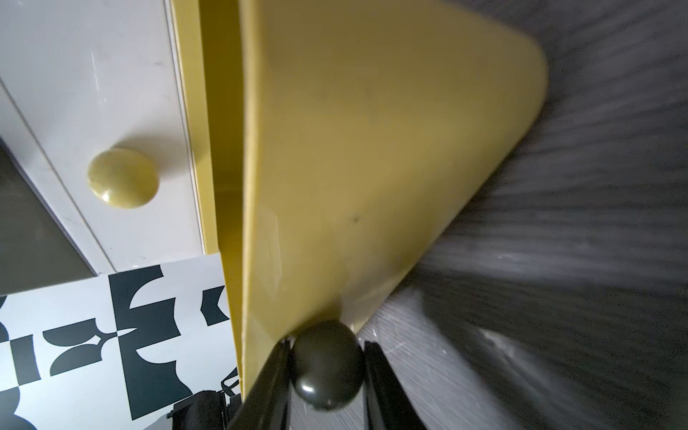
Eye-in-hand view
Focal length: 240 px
will need to grip the dark round knob near (326, 363), how wide is it
Report lengths in millimeters.
Answer:
26 mm.
